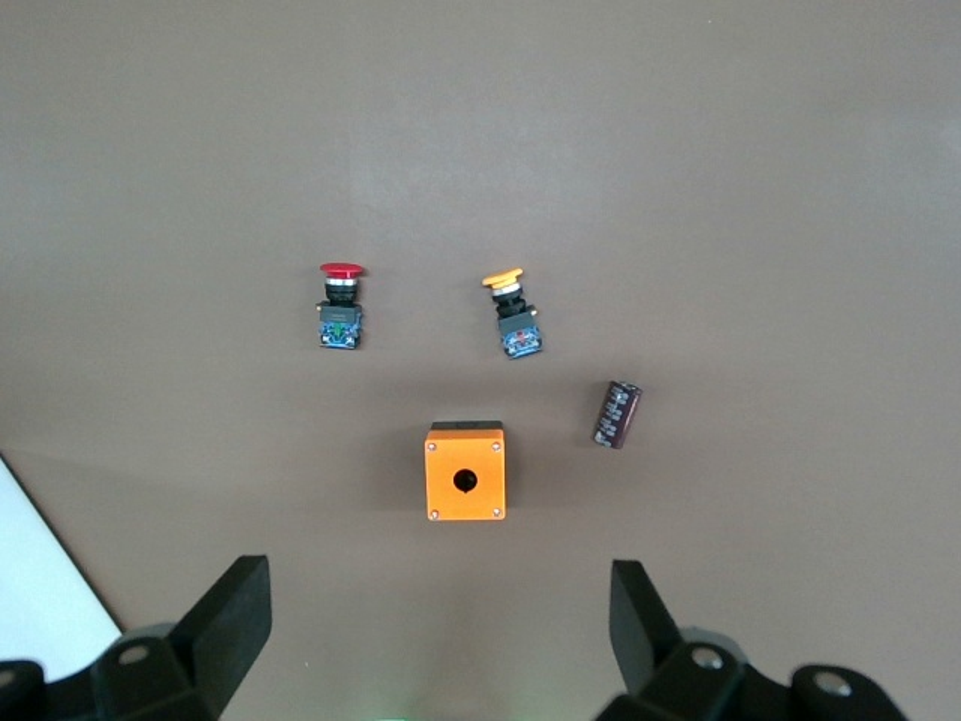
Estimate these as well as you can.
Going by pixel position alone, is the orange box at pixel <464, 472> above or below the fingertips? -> Above.
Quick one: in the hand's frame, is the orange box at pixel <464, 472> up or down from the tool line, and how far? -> 3.5 in down.
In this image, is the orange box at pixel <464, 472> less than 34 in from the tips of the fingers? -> Yes.
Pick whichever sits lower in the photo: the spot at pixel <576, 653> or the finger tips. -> The spot at pixel <576, 653>.
